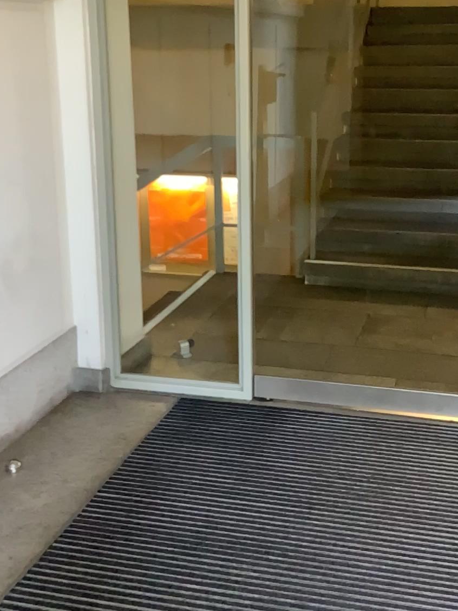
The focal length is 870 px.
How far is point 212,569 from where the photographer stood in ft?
8.71

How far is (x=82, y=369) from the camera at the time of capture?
3946 millimetres

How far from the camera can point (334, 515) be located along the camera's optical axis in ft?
9.56

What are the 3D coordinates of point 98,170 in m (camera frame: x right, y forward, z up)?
(-0.56, 3.76, 0.58)

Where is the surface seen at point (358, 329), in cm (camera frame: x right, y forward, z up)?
(70, 470, -13)

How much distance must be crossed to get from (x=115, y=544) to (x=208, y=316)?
89.7 inches

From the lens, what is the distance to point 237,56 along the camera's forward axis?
335 centimetres

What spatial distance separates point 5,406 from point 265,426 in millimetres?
1014

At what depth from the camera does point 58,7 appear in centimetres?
351

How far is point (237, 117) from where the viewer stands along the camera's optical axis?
3.43m

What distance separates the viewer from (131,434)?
3519mm

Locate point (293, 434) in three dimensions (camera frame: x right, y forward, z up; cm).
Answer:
(26, 349, -51)

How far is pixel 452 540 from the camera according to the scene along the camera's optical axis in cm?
276

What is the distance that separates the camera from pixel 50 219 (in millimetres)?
3678
